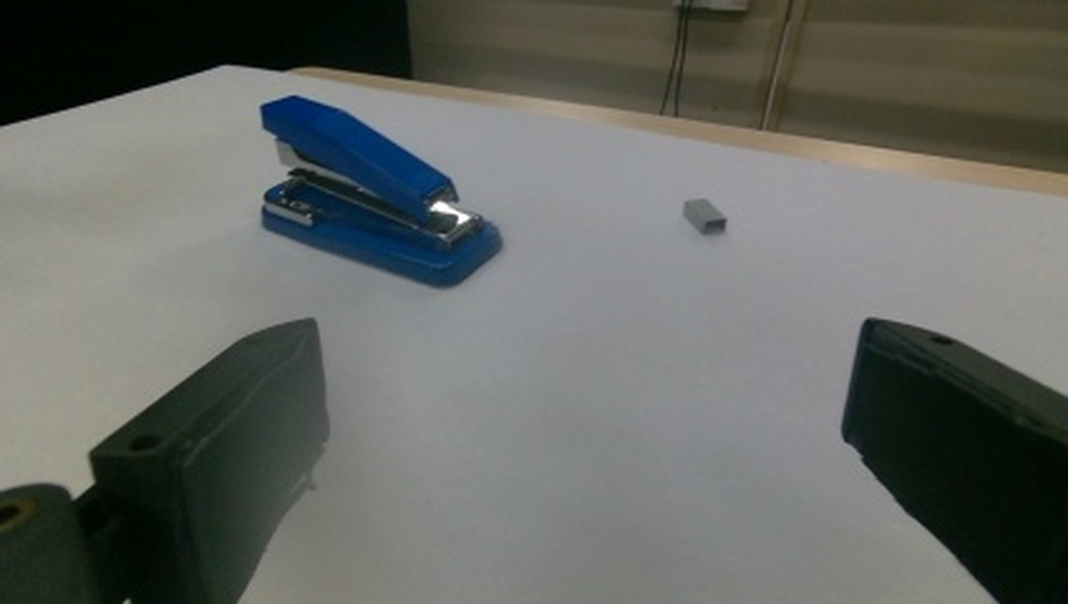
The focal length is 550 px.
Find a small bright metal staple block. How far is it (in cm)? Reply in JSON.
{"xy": [701, 215], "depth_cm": 28.2}
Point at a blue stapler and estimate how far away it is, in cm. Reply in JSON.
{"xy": [366, 200], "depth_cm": 26.6}
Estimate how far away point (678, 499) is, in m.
0.159
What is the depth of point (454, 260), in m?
0.246
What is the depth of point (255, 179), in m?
0.346
